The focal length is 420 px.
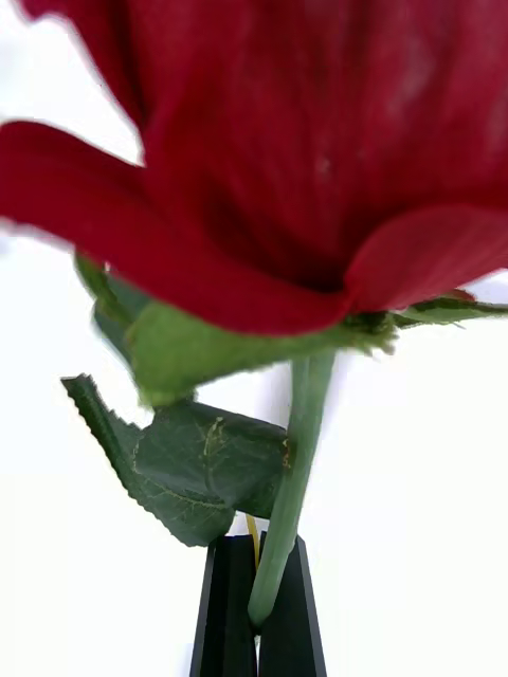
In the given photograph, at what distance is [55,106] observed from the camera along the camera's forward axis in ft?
0.672

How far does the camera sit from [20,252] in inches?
8.49

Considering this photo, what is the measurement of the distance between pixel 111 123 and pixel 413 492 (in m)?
0.296

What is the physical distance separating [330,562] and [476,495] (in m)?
0.116

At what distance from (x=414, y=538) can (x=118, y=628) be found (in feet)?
0.695

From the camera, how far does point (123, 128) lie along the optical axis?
0.693 feet

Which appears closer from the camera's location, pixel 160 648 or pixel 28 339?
pixel 28 339

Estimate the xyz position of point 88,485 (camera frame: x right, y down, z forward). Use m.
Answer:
(-0.095, 0.086, 0.246)

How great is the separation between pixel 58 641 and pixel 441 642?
0.276m

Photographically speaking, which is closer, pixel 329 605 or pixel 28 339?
pixel 28 339

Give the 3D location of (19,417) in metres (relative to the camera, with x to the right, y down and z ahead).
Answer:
(-0.129, 0.044, 0.233)

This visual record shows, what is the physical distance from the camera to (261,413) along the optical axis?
0.257 m

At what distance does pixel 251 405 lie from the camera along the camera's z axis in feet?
0.836

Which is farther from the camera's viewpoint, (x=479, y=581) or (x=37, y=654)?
(x=479, y=581)

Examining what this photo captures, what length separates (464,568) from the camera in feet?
1.016

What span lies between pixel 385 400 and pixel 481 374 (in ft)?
0.216

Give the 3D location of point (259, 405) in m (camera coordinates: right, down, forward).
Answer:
(0.007, 0.040, 0.256)

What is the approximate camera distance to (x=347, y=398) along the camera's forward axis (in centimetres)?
26.6

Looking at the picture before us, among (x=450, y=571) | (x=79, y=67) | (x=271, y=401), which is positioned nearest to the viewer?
(x=79, y=67)

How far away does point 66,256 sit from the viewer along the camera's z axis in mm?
220

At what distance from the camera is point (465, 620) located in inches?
12.48

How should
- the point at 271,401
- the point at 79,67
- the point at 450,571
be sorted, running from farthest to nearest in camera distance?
the point at 450,571
the point at 271,401
the point at 79,67

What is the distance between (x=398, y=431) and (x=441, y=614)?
160 millimetres
